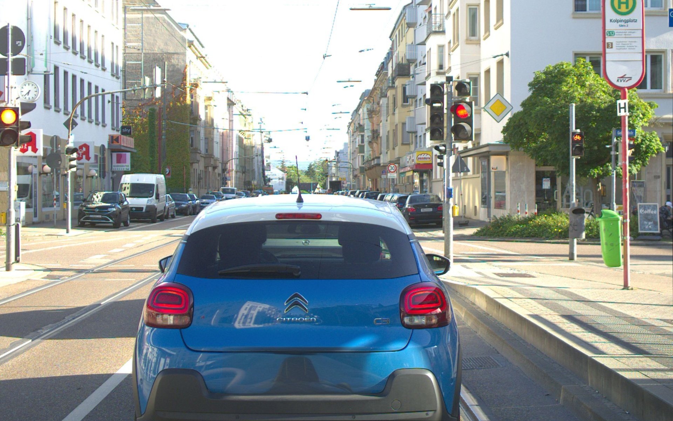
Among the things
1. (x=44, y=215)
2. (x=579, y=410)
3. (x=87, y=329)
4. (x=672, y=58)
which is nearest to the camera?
(x=579, y=410)

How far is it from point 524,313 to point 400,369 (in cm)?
626

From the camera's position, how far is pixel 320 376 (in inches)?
230

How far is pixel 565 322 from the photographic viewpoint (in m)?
11.0

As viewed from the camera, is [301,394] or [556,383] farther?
[556,383]

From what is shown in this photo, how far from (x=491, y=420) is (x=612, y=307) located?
502 cm

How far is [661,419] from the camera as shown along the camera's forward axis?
22.4 ft

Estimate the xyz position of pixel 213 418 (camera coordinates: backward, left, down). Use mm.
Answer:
(-5754, 576, 1008)

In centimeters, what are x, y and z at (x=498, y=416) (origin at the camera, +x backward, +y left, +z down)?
(-823, -112, 143)

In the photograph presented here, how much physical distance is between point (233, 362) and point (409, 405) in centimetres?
88

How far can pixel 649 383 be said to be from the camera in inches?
297

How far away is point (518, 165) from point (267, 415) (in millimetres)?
43596

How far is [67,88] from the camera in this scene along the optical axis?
187 ft

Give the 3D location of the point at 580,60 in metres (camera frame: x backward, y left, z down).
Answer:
(-48.12, -9.89, -5.78)

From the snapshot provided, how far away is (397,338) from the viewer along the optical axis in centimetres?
587

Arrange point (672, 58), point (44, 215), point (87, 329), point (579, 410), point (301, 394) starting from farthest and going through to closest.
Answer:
point (44, 215), point (672, 58), point (87, 329), point (579, 410), point (301, 394)

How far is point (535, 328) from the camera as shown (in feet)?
36.3

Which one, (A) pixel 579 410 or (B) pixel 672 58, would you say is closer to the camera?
(A) pixel 579 410

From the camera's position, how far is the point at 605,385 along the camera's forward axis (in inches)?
323

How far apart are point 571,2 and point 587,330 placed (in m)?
39.4

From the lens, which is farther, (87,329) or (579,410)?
(87,329)

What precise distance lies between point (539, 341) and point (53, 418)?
472cm

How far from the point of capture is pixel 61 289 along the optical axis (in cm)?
1872
